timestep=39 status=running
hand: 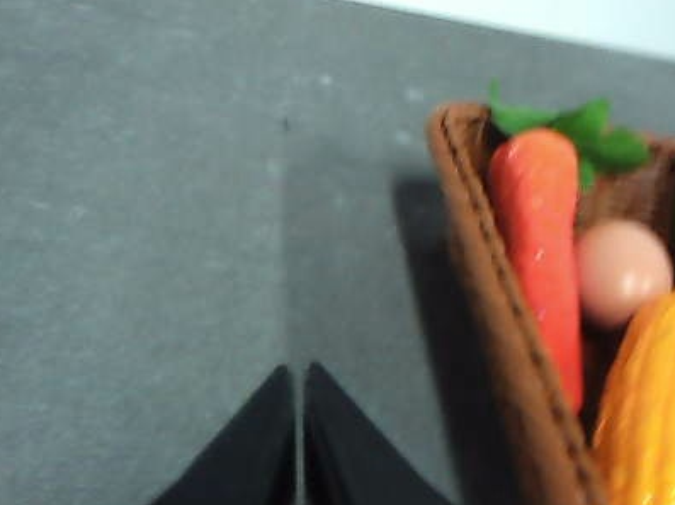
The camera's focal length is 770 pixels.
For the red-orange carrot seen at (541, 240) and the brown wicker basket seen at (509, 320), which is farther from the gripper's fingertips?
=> red-orange carrot
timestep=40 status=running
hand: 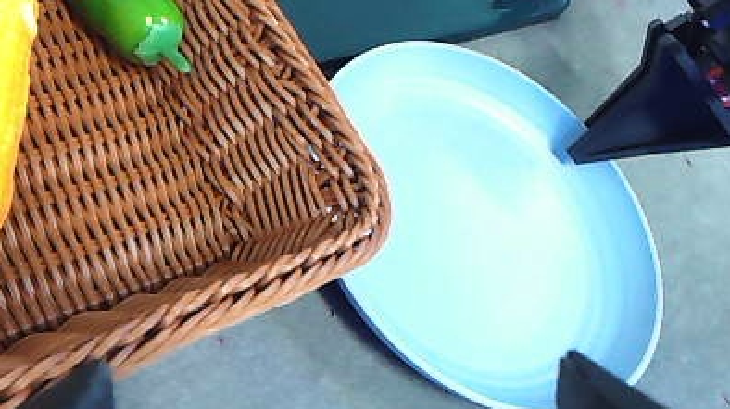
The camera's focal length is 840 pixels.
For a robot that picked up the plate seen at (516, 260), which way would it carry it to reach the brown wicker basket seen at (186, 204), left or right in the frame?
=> left
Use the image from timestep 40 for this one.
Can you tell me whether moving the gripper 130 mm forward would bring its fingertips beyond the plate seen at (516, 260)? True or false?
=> false
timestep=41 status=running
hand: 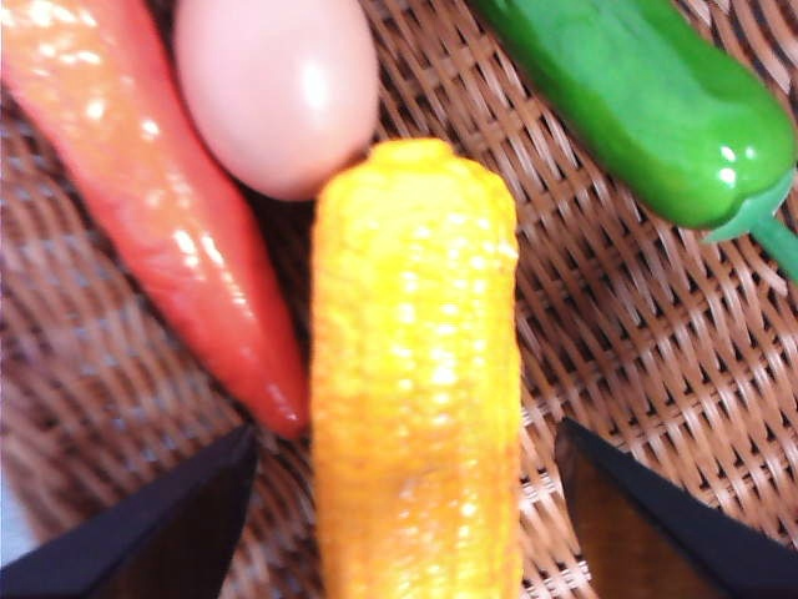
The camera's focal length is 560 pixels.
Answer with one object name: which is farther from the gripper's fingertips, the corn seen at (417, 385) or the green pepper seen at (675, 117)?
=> green pepper
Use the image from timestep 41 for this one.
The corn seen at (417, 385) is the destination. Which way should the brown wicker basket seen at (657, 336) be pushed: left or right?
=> left
